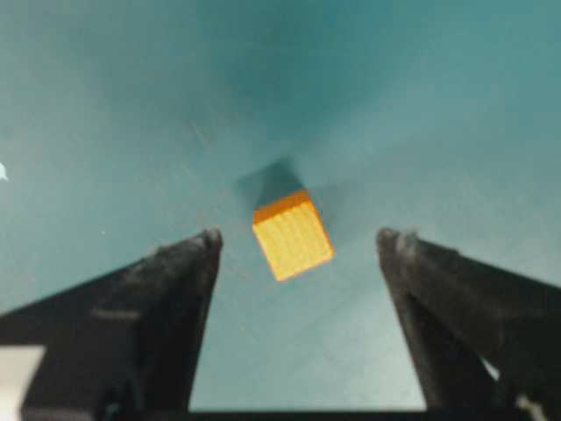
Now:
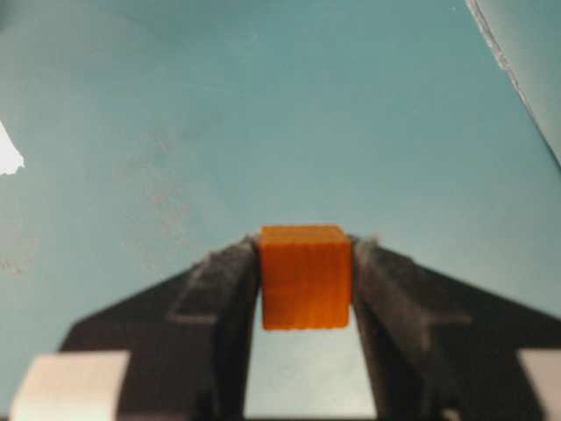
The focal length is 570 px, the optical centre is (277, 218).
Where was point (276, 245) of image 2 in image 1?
moved
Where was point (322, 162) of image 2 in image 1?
[448, 188]
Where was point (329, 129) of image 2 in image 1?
[458, 140]
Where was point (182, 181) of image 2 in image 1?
[249, 223]
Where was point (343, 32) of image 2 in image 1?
out of view
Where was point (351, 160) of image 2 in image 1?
[490, 184]
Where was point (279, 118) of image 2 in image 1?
[385, 128]
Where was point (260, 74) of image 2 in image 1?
[357, 64]
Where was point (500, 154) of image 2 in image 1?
out of view
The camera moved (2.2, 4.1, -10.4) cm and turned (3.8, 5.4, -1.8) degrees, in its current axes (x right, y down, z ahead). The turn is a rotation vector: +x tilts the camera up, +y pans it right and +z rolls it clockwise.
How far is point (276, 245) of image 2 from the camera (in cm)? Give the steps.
Same point in image 1: it moved, so can't triangulate
Depth by eye ≈ 13.6 cm
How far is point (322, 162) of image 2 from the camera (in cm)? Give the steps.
Same point in image 1: (448, 188)
Lens distortion: small
With the camera's turn undone = (448, 188) rotated by (-3.8, -5.4, 1.8) degrees = (391, 231)
Disparity in x = 391 - 322 = 69 px
Pixels from centre = 391 - 277 = 114 px
Depth = (focal length · move right - pixels from centre · move ahead) / disparity = (570 · 2.2 - 114 · (-10.4)) / 69 = (1254 - (-1185.6)) / 69 = 2439.6 / 69 = 35.4 cm
